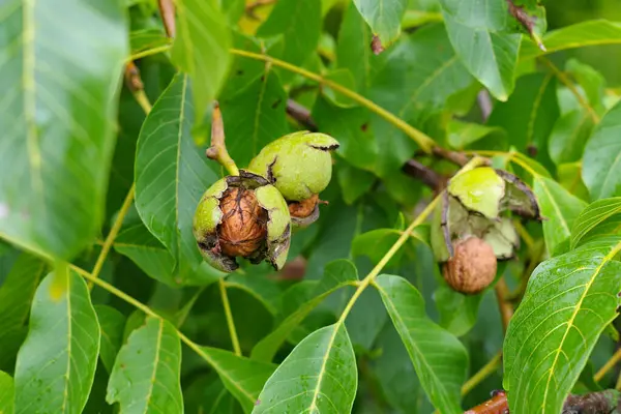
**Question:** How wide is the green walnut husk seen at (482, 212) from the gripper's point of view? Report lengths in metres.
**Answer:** 0.051 m

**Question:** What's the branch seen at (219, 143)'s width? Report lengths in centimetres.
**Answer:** 0.8 cm

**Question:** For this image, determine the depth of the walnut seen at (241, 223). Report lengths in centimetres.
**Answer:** 52.3 cm

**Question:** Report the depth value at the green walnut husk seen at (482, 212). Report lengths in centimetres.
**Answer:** 60.5 cm

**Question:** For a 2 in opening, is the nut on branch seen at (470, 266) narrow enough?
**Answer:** yes

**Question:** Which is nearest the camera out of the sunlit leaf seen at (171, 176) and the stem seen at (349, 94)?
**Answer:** the sunlit leaf

